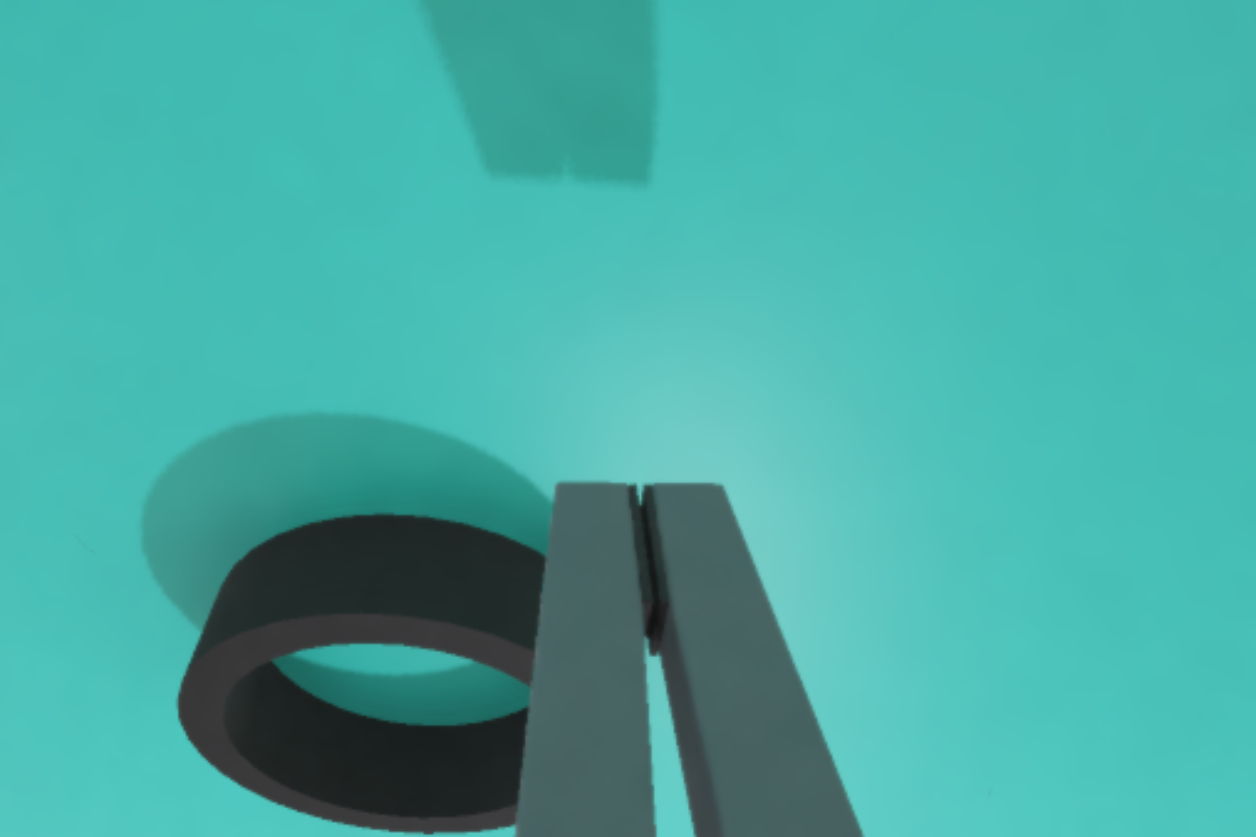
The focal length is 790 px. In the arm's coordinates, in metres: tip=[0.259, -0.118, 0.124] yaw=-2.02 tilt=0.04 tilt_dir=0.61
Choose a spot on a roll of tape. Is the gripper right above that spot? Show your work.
Roll of tape: pixel (367, 600)
Going straight down, the gripper lands at: (622, 365)
Offset right in the image: about -0.045 m
Offset up in the image: about -0.040 m
Image right, in the arm's axes = (cos(yaw), sin(yaw)) = (cos(-2.02), sin(-2.02)) = (-0.434, -0.901)
Image up, in the arm's axes = (-sin(yaw), cos(yaw)) = (0.901, -0.434)
Move = offset right * image right + offset up * image up = -0.045 * (-0.434, -0.901) + (-0.040) * (0.901, -0.434) = (-0.017, 0.058) m
New position = tip + move = (0.259, -0.118) + (-0.017, 0.058) = (0.242, -0.060) m
Length of the move = sqrt((-0.017)^2 + 0.058^2) = 0.060 m
Lined up (within 0.02 m)? 0.060 >= 0.02, so no
